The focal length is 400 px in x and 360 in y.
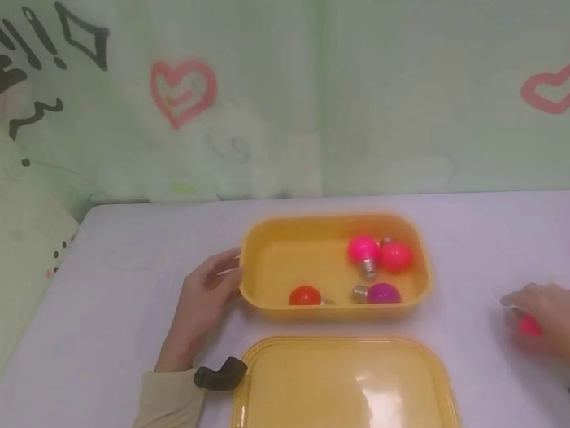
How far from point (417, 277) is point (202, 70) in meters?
0.428

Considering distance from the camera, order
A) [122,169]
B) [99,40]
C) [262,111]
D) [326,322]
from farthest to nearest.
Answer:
[122,169]
[262,111]
[326,322]
[99,40]

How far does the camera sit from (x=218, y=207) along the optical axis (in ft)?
2.337

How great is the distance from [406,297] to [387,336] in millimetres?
63

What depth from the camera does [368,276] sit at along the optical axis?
55.1 centimetres

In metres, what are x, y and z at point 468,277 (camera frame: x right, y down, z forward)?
(0.254, 0.098, 0.559)

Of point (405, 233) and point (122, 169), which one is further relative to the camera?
point (122, 169)

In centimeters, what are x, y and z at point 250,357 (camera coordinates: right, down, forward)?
(-4.4, 19.9, 49.8)

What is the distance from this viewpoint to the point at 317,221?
63.0 cm

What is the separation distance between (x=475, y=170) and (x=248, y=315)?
16.96 inches

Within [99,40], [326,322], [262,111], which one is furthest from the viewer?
[262,111]

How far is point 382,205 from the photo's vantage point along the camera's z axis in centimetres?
66.4

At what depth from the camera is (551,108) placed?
1.789 ft

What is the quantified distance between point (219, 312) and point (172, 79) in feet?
1.168

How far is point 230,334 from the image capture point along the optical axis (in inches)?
20.64

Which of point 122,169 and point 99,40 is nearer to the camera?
point 99,40

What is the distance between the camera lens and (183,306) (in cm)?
47.0

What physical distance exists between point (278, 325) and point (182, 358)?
0.140 meters

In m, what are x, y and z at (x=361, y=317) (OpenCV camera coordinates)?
(0.098, 0.149, 0.518)

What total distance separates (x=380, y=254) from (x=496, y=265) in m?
0.164

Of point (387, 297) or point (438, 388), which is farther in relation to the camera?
point (387, 297)

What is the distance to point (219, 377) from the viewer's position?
1.464ft

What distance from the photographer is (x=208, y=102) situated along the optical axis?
0.575 m
